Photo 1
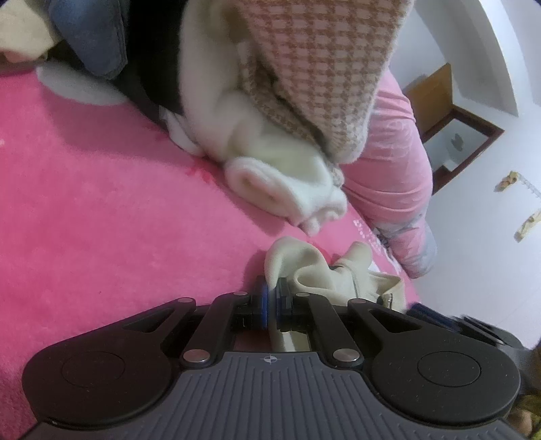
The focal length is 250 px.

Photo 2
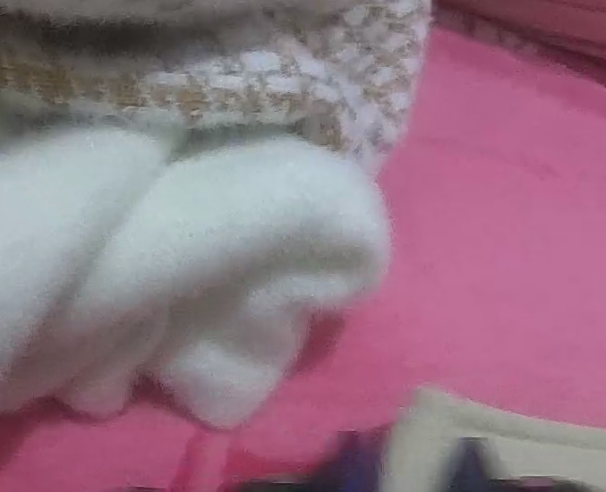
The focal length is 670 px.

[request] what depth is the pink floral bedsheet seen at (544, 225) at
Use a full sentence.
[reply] From where the picture was taken, the pink floral bedsheet seen at (544, 225) is about 0.247 metres away.
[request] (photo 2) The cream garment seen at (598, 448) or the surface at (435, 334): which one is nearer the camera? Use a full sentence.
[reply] Looking at the cream garment seen at (598, 448) and the surface at (435, 334), what sits nearer the lens is the cream garment seen at (598, 448).
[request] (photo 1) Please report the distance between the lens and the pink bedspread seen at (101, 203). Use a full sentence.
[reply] The pink bedspread seen at (101, 203) lies at roughly 0.097 metres from the camera.
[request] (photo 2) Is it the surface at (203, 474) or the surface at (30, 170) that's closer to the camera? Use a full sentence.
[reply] From the camera's viewpoint, the closer of the surface at (203, 474) and the surface at (30, 170) is the surface at (30, 170).
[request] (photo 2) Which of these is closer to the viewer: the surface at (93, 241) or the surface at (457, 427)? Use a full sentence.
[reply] Measured from the camera, the closer of the surface at (93, 241) and the surface at (457, 427) is the surface at (93, 241).
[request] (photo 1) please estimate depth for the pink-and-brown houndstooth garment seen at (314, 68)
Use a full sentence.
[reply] The camera is separated from the pink-and-brown houndstooth garment seen at (314, 68) by 0.150 metres.
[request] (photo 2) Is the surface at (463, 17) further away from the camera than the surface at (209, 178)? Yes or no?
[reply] yes
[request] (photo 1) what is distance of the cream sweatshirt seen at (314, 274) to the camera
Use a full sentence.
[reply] The cream sweatshirt seen at (314, 274) has a depth from the camera of 0.154 metres.
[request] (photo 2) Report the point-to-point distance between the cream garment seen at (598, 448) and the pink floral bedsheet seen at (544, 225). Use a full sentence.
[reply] The 3D distance between the cream garment seen at (598, 448) and the pink floral bedsheet seen at (544, 225) comes to 0.113 metres.
